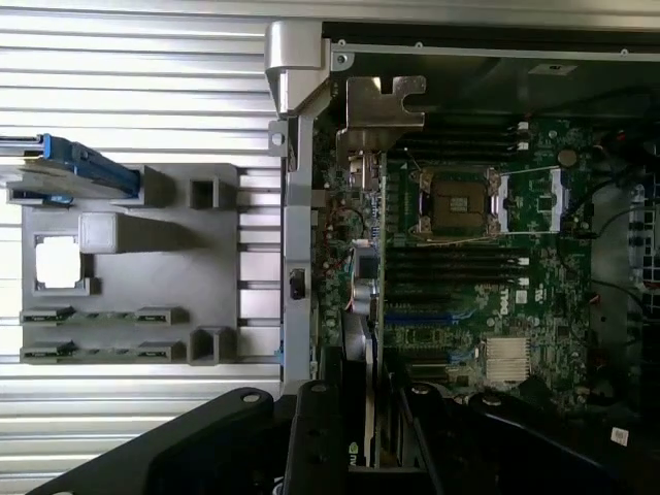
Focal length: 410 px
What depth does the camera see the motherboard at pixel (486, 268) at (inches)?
about 16.2 inches
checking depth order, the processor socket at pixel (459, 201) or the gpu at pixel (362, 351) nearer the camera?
the gpu
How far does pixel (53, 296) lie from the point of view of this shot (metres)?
about 0.411 metres
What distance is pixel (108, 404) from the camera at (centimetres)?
about 42.1 centimetres
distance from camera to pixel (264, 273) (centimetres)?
about 42.8 centimetres
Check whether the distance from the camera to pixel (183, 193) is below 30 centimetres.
no
